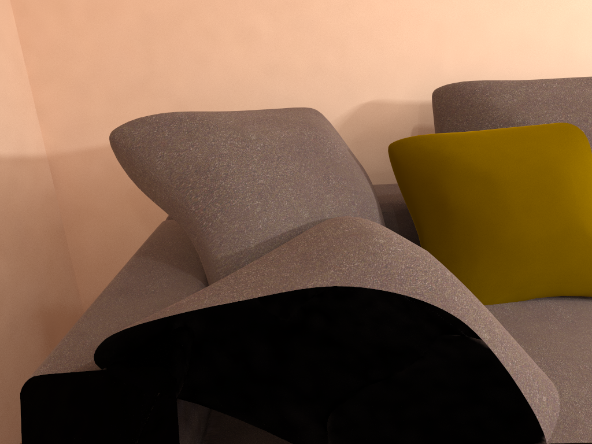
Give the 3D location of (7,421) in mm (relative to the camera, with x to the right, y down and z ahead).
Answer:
(-974, 672, 1730)

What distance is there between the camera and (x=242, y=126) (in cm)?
127

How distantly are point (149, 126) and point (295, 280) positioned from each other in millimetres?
564

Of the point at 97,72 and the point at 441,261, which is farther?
the point at 97,72

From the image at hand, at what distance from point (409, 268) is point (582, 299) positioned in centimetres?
74

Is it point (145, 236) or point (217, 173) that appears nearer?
point (217, 173)

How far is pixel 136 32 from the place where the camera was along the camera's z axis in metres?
1.89

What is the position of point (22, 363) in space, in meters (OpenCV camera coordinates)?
(-0.98, 0.51, 1.83)

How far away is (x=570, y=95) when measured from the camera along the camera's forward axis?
1.55 meters

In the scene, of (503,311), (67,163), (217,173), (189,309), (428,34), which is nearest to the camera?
(189,309)

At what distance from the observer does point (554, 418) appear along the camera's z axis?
35.8 inches

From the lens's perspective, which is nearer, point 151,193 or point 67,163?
point 151,193

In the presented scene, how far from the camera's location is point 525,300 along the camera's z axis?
135 cm

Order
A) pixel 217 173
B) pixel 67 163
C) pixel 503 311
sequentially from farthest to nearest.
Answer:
pixel 67 163 > pixel 503 311 > pixel 217 173

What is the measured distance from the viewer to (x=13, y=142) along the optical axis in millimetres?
1842

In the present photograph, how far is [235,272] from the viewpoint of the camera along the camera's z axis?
103 cm

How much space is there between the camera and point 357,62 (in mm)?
1890

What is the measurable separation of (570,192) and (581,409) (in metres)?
0.60

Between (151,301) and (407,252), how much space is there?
1.78 feet

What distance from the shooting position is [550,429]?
89 centimetres

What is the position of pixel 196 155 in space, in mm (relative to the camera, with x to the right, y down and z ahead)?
(-227, -151, 1172)

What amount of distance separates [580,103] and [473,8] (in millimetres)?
546

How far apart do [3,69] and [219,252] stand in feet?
4.13
